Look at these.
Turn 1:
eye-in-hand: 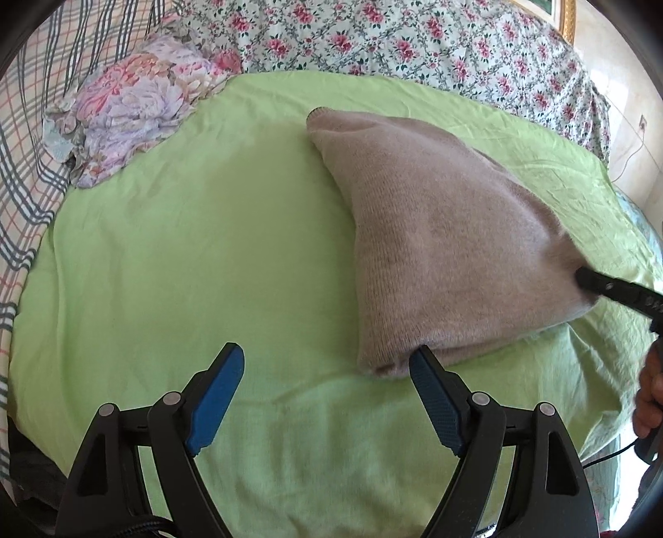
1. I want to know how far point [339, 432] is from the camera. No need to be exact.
12 centimetres
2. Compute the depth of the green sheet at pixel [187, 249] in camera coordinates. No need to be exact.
19 centimetres
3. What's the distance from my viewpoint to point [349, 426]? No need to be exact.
12 centimetres
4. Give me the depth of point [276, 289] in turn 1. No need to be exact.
17 centimetres
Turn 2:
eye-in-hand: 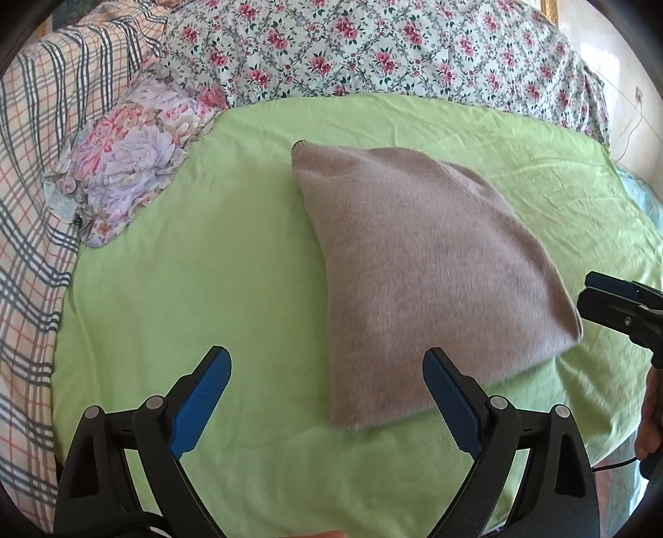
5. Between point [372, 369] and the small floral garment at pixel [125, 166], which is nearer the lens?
point [372, 369]
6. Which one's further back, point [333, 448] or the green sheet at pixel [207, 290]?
the green sheet at pixel [207, 290]
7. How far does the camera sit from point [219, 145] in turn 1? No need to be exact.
30 centimetres
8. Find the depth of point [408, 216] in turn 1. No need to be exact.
15 centimetres
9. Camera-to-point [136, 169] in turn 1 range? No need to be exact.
27 centimetres
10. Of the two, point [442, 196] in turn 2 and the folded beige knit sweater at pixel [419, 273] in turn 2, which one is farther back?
point [442, 196] in turn 2
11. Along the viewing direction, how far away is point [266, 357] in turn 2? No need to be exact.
19 centimetres
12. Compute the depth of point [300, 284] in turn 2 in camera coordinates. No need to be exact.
24 centimetres
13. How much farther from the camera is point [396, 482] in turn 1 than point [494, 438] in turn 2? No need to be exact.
5 centimetres
